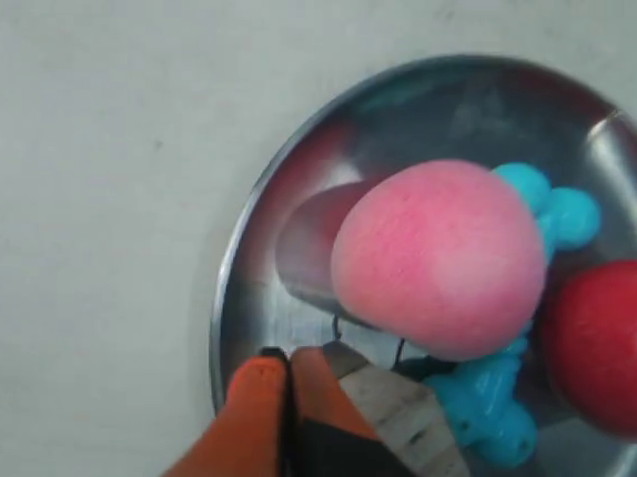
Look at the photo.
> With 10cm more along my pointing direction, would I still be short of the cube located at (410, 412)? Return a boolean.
false
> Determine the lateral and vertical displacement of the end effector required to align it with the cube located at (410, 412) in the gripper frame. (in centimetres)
4.3 right / 5.3 down
